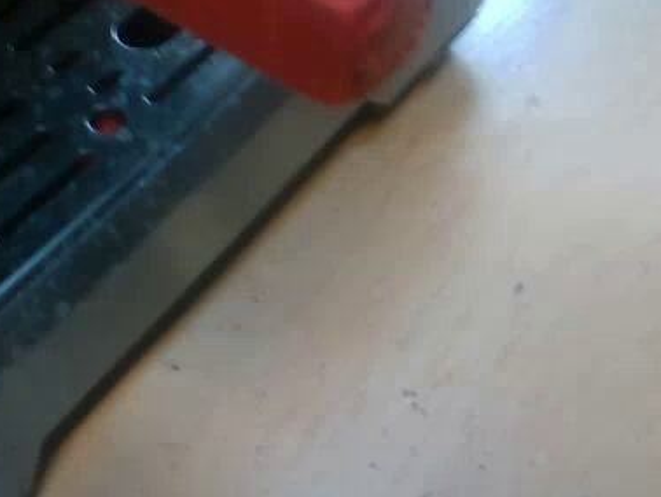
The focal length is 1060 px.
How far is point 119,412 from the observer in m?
0.302

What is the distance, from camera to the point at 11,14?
32.2 centimetres

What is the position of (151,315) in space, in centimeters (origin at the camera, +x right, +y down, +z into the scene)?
(-4.9, 1.8, 29.1)

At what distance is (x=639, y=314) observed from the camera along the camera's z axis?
0.325 meters

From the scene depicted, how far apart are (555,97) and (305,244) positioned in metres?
0.113

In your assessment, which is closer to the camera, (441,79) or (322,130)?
(322,130)

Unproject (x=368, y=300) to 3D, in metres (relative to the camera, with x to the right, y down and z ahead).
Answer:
(0.012, 0.016, 0.326)

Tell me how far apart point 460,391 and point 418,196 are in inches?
2.94

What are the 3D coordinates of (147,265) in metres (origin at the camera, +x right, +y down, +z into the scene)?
(-0.049, 0.004, 0.282)

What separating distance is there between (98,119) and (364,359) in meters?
0.103

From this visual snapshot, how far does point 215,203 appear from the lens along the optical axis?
0.298 m

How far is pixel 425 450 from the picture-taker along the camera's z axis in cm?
29.5

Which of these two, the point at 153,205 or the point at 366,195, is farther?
the point at 366,195

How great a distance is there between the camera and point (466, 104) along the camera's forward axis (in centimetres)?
38.0

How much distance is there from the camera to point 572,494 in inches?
11.33

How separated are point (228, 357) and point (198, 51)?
0.300 ft

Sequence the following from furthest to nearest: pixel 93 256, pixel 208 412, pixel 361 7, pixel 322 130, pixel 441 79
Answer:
pixel 441 79 > pixel 322 130 > pixel 208 412 > pixel 93 256 > pixel 361 7

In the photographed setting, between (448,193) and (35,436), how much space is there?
0.156 meters

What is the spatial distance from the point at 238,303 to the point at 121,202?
0.201 ft

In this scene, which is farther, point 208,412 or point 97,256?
point 208,412

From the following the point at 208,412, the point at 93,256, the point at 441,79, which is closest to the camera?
the point at 93,256

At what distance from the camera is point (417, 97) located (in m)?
0.382

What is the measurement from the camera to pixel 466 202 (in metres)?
0.352
